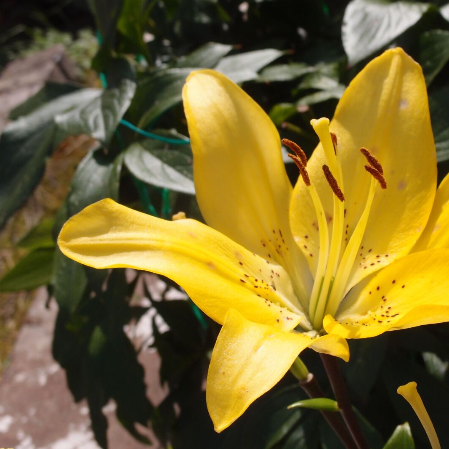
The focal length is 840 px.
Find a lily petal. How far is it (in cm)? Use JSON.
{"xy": [184, 262], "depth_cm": 23.0}
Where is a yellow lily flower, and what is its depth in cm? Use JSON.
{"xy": [317, 226], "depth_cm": 26.8}
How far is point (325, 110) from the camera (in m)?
0.325
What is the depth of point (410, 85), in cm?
25.4
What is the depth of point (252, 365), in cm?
20.7
